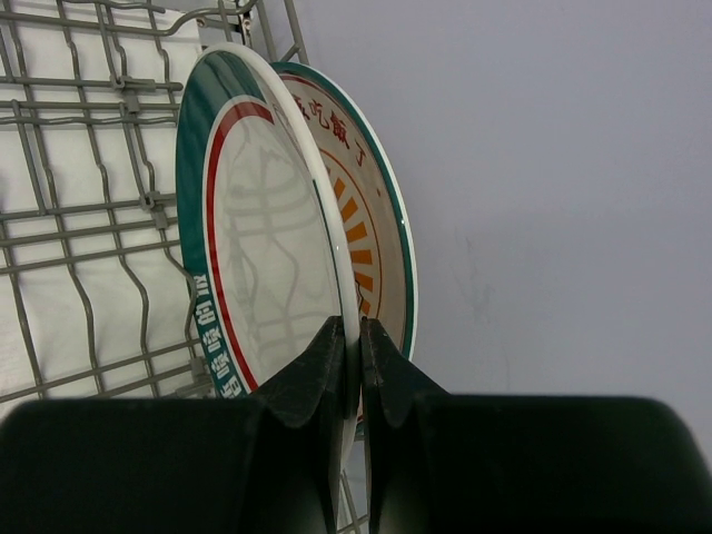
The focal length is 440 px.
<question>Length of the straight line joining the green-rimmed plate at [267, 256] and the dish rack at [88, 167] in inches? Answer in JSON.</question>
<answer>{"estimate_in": 6.3}</answer>
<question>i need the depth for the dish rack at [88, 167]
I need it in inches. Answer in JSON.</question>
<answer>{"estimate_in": 11.1}</answer>
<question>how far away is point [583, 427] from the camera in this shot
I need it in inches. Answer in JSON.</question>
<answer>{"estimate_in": 1.3}</answer>
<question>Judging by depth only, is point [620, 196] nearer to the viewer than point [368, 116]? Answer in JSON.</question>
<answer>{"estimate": true}</answer>
